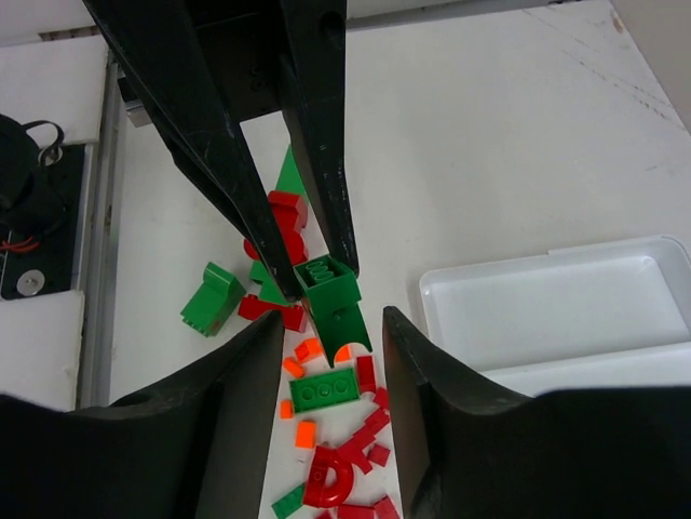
Operator: Work out how far the surface at (547, 199) is from the camera's viewpoint.
[1] 48.7 centimetres [2] 102.1 centimetres
Robot: 1
Operator: Give an estimate of the distance between the surface at (313, 183) and the surface at (145, 360).
[1] 20.1 centimetres [2] 68.3 centimetres [3] 37.0 centimetres
Robot: 3
Operator: Of the surface at (626, 56) and the surface at (297, 226), which lies nearer to the camera?
[1] the surface at (626, 56) [2] the surface at (297, 226)
Robot: 2
